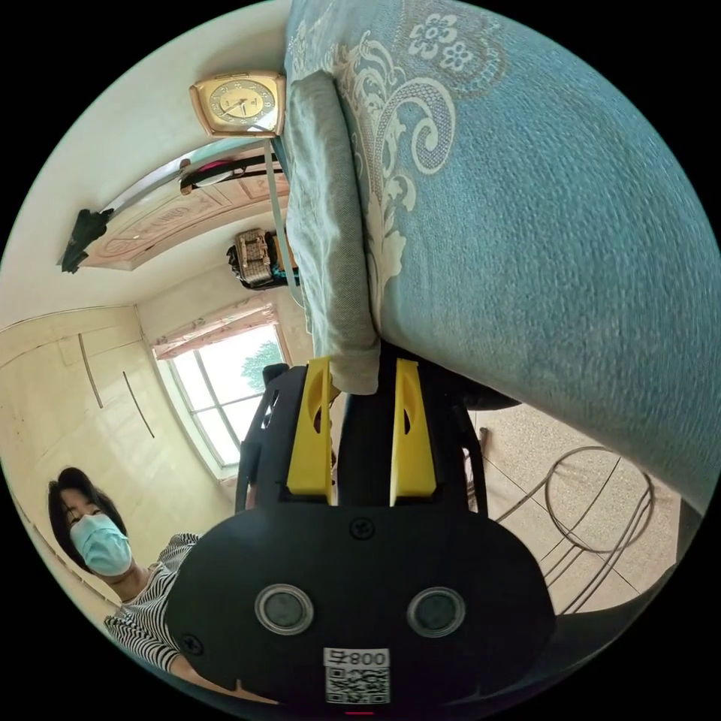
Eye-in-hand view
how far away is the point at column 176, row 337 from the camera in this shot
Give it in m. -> Approximately 2.17 m
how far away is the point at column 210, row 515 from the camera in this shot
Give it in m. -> Approximately 2.40 m
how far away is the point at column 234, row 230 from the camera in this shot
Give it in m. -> Approximately 1.43 m
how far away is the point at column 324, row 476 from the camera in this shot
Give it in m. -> Approximately 0.06 m
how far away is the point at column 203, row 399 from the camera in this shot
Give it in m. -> Approximately 2.76 m
